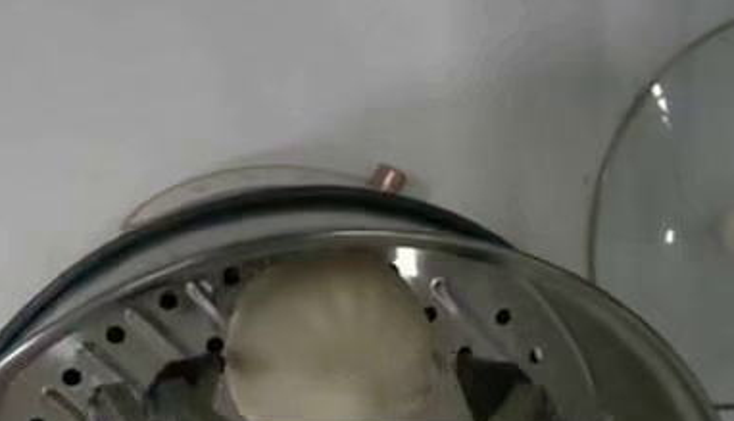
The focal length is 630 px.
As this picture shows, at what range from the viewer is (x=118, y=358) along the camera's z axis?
22.7 cm

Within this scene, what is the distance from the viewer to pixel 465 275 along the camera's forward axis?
263 millimetres

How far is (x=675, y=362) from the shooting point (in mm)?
204

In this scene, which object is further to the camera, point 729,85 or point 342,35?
point 729,85

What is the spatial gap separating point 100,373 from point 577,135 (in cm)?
32.9

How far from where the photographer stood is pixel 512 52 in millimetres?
405

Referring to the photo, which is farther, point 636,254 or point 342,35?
point 636,254

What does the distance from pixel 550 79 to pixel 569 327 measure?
0.646 feet

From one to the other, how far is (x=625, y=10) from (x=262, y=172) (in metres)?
0.26

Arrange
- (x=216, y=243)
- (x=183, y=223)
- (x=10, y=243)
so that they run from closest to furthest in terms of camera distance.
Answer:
(x=216, y=243) < (x=183, y=223) < (x=10, y=243)

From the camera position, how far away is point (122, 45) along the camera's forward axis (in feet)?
1.12

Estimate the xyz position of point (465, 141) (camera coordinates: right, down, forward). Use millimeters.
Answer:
(62, -44, 407)

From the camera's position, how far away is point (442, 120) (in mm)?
400

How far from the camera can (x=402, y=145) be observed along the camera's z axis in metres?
0.40

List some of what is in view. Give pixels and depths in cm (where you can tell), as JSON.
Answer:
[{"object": "cream-white baozi", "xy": [329, 339]}, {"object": "cover", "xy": [727, 277], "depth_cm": 47.4}, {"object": "perforated tray", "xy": [102, 366], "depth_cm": 22.6}]

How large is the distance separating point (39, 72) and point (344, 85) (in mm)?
174

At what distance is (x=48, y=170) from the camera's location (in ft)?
1.12

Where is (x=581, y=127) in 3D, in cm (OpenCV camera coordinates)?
(13.9, -5.4, 42.7)
